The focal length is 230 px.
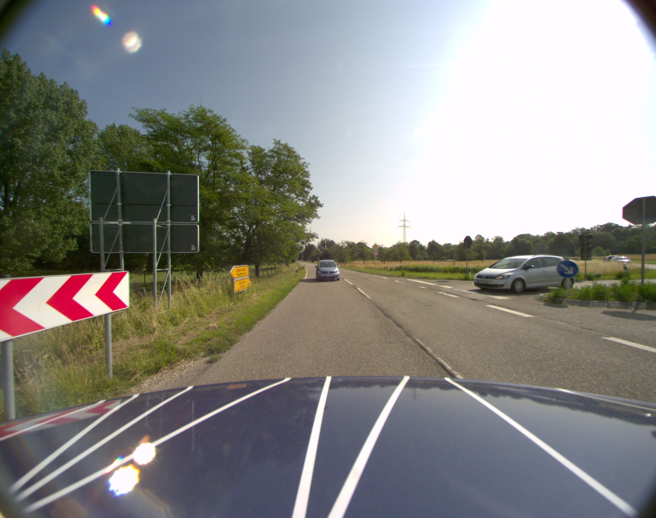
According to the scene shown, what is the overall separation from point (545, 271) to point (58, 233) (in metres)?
54.2

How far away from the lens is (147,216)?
5.56 m

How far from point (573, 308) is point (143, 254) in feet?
39.9

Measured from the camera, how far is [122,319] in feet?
10.9

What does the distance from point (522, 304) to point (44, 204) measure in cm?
5716

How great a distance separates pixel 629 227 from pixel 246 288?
14250 millimetres

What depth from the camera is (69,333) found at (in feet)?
8.36

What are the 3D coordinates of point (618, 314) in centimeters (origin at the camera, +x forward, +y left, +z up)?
(641, -806, -147)

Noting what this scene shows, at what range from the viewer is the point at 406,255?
3102 inches

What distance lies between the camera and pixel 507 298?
9.00m

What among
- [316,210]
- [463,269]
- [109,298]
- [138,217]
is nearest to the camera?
[109,298]

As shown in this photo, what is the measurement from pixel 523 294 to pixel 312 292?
9367mm

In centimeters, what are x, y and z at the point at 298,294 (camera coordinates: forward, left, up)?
(1139, 154, -161)

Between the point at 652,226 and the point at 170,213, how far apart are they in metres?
14.3

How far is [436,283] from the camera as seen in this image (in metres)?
14.9

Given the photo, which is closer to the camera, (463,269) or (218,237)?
(463,269)

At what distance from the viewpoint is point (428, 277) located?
17.9m

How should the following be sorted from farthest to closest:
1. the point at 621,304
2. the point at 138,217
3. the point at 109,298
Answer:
1. the point at 621,304
2. the point at 138,217
3. the point at 109,298

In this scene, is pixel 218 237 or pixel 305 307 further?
pixel 218 237

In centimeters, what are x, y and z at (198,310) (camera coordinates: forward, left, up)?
(663, 376, -141)

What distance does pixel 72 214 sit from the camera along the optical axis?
38551mm

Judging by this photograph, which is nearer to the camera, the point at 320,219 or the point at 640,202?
the point at 640,202

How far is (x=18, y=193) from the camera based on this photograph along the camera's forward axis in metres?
36.8
